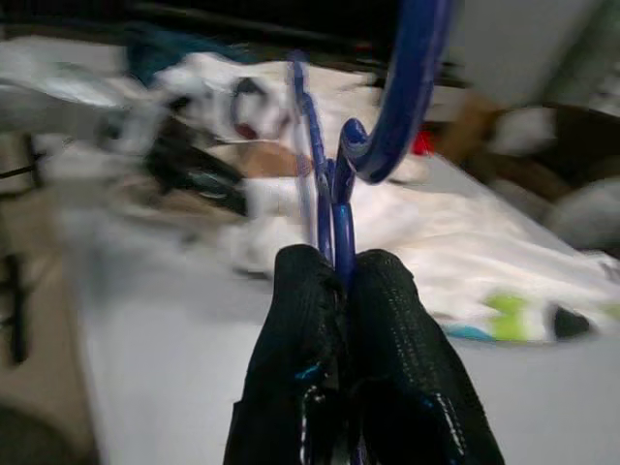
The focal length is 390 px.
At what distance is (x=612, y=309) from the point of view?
48.5 cm

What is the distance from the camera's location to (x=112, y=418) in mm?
255

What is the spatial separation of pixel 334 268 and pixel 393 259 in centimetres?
1.3

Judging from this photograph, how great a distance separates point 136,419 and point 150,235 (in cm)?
18.3

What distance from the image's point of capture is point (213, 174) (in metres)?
0.333

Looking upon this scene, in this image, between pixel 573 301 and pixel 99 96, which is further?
pixel 573 301

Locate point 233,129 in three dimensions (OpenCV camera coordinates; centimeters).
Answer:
(-8.5, -12.0, 46.6)

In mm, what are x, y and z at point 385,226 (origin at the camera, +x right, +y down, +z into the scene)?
(82, -6, 416)

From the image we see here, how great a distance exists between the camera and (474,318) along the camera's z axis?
0.406 m

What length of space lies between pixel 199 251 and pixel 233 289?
58 mm

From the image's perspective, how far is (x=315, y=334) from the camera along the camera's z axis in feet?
0.206

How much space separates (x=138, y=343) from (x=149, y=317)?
1.00 inches

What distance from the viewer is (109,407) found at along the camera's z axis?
260 mm

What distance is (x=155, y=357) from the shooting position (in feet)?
0.967

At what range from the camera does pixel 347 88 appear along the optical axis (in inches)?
24.59

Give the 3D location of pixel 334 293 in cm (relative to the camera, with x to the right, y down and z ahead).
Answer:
(0.5, 1.2, 7.6)

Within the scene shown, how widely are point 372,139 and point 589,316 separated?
0.520m

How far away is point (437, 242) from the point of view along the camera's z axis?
0.464 metres

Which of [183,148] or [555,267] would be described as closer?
[183,148]

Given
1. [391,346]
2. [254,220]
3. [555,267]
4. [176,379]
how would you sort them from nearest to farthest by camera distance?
[391,346]
[176,379]
[254,220]
[555,267]

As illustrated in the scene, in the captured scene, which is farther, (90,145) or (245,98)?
(245,98)

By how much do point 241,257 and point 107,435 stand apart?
0.184 meters

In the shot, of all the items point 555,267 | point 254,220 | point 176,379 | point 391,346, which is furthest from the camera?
point 555,267
